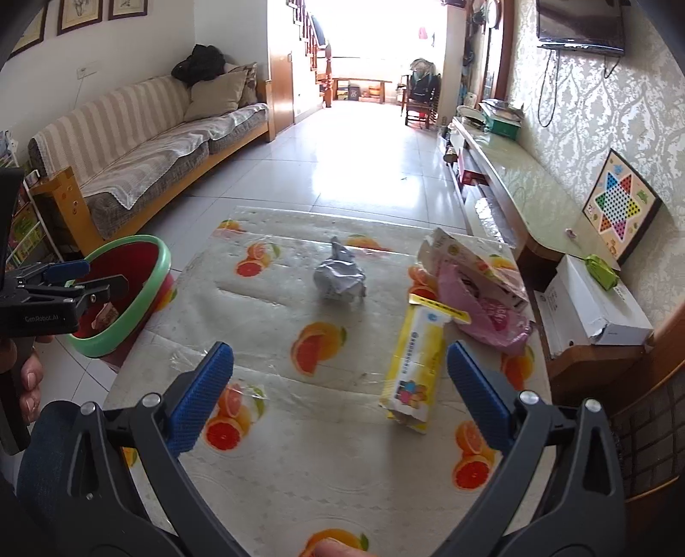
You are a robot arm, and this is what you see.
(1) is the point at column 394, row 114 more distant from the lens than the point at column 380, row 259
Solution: yep
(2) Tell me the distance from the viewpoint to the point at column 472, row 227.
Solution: 105.1 centimeters
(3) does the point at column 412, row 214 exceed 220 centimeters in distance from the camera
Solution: nope
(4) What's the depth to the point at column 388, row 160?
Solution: 181.3 centimeters
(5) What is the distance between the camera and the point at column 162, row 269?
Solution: 31.1 centimeters
